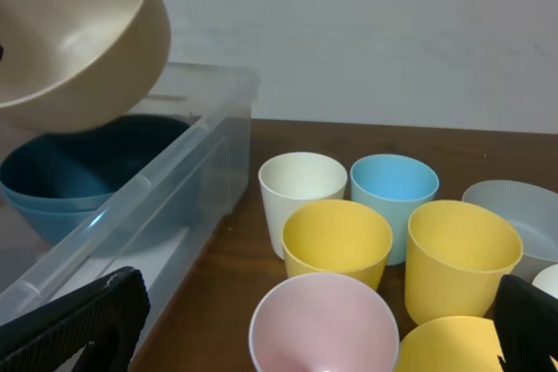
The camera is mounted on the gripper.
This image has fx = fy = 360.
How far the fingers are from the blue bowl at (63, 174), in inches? 14.4 in
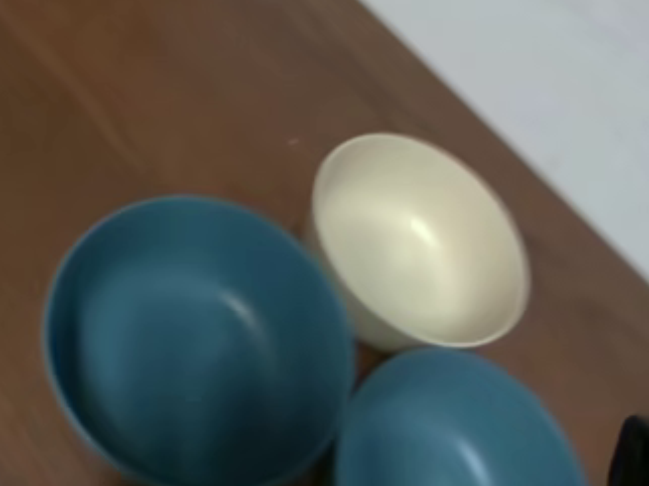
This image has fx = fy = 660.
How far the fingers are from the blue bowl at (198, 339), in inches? 12.6 in
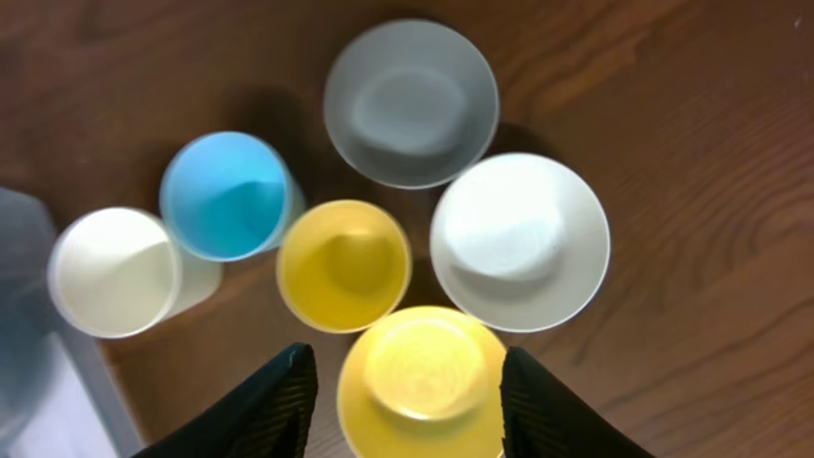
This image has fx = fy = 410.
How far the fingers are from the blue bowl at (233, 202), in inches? 10.1 in
